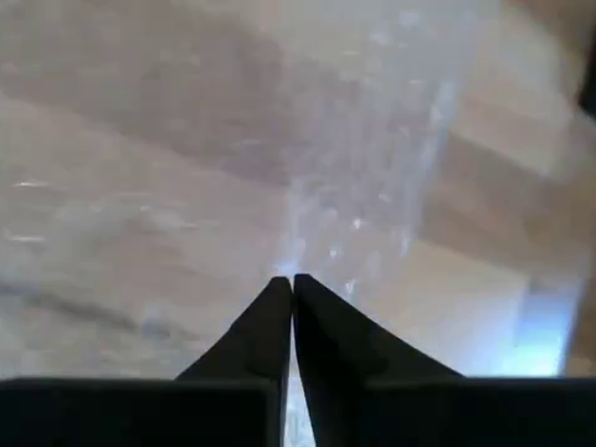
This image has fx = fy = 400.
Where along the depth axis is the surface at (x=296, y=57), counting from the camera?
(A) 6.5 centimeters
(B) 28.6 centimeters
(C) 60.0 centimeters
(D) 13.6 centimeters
D
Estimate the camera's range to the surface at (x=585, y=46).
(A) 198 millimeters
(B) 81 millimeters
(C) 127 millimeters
A
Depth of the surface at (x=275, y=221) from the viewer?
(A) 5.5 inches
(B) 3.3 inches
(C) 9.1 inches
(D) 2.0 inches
A
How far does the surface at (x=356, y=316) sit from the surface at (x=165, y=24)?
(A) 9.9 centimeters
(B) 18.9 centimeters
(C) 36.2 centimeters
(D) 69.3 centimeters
A
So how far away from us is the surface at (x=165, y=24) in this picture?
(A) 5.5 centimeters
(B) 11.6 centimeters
B
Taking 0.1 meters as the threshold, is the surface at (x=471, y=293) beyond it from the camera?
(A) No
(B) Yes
B
